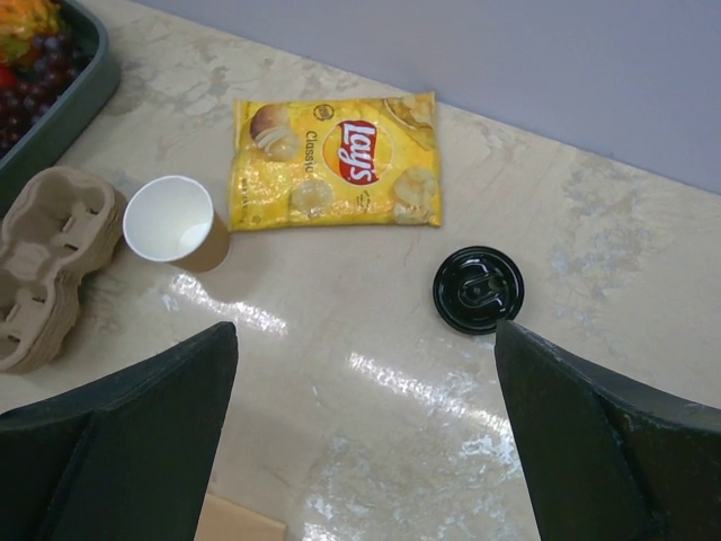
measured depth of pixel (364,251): 500 mm
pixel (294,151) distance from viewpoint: 510 mm
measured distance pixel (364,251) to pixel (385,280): 41 mm
